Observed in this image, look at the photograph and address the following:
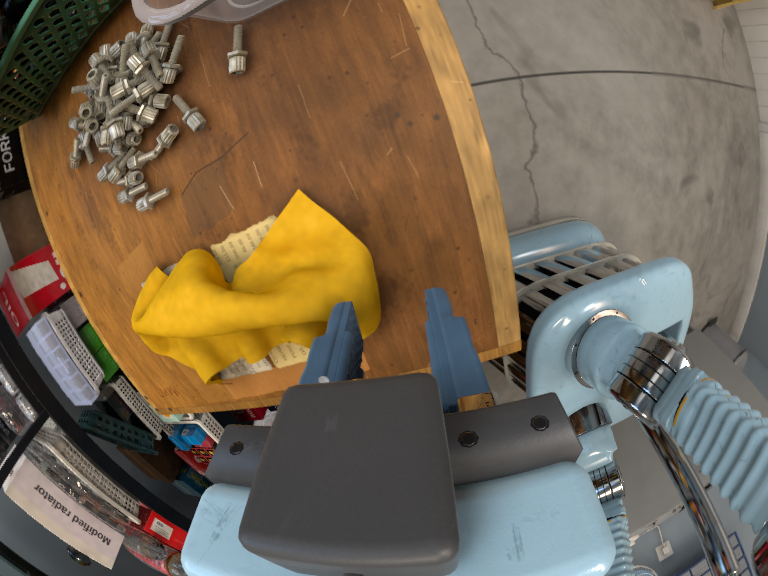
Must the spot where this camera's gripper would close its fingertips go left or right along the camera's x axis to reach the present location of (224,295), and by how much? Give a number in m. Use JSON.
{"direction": "left", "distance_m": 0.098}

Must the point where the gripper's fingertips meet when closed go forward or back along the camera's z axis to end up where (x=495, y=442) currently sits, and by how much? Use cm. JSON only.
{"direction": "back", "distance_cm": 10.0}

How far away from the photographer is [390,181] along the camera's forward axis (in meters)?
0.175

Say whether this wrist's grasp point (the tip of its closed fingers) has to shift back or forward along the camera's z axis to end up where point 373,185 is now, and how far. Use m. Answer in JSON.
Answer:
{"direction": "forward", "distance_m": 0.019}

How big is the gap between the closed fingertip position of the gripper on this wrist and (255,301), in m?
0.078

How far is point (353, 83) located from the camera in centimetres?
14.7

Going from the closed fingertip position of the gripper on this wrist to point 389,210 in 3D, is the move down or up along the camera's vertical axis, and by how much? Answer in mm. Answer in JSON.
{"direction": "up", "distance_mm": 64}

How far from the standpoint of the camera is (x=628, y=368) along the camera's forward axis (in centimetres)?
31.3

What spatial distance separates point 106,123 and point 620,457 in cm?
150.5

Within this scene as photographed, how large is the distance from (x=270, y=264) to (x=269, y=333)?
0.194 ft

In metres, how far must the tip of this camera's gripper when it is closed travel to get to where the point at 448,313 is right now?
0.039

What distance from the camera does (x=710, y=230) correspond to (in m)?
0.826

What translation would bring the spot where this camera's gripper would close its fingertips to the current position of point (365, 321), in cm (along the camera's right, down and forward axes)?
(-1.7, 0.6, 3.6)

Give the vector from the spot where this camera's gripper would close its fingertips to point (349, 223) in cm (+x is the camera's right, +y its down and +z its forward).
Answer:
(-2.7, -5.7, 3.0)

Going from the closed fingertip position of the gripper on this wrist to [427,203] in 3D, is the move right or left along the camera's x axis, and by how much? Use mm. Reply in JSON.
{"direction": "right", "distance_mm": 23}

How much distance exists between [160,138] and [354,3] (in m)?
0.155

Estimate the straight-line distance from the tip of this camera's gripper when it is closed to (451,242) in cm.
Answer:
7.0

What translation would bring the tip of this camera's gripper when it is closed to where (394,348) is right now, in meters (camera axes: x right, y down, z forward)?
(0.004, 0.032, 0.075)

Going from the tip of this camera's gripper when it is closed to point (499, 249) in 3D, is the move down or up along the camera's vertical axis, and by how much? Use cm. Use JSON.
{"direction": "up", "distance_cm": 4.2}

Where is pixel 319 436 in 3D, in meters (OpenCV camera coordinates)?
(-0.011, 0.024, 0.044)
